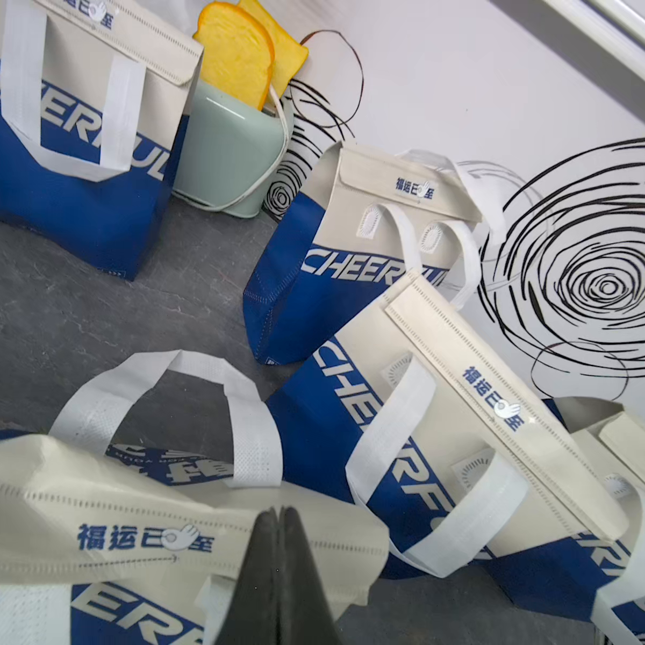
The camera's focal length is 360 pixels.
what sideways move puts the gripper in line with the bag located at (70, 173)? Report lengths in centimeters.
Maybe 17.8cm left.
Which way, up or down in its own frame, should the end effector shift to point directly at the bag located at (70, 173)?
It's up.
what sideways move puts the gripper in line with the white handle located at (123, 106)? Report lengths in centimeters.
Maybe 12.3cm left.
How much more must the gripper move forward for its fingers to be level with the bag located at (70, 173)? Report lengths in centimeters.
26.1cm along the approach axis.
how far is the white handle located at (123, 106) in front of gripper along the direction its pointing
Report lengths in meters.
Roughly 0.261m.
